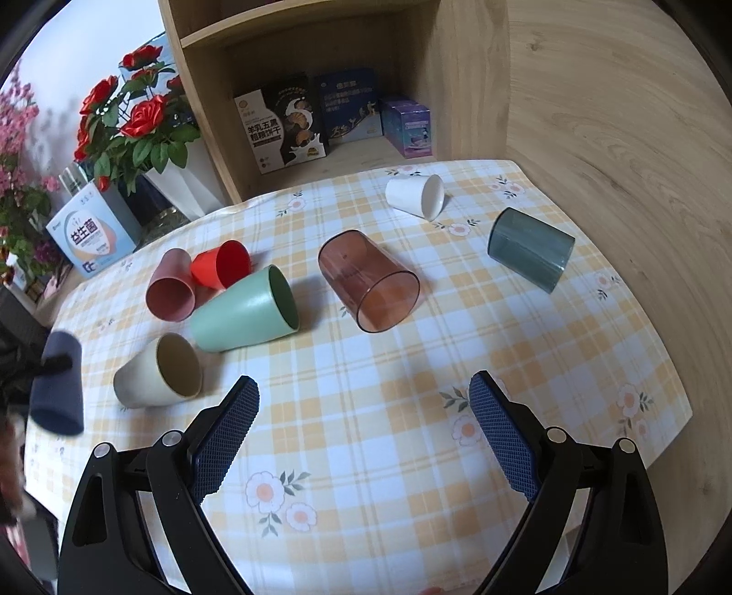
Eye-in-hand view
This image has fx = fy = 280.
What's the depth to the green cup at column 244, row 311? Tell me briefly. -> Its depth is about 0.247 meters.
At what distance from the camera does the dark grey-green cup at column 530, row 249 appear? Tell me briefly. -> 0.259 meters from the camera.
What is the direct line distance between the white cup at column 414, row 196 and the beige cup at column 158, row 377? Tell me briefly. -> 0.363 meters or so.
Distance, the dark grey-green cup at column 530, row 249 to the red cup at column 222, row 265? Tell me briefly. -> It's about 0.356 meters.
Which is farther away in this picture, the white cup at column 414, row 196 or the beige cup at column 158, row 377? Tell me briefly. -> It's the white cup.
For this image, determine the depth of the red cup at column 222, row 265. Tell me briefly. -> The camera is 0.316 meters from the red cup at column 222, row 265.
